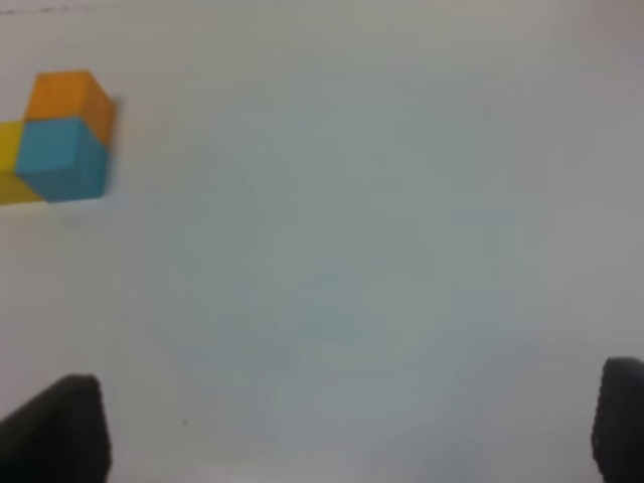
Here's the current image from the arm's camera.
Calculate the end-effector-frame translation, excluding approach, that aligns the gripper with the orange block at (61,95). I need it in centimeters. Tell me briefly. Jog 16.5 cm left and 0.6 cm up.
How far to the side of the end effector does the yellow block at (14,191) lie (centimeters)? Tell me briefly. That's 19.1 cm left.
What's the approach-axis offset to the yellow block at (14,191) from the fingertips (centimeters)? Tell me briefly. Still 28.3 cm.
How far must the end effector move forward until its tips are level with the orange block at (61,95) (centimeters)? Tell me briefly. About 31.7 cm along the axis.
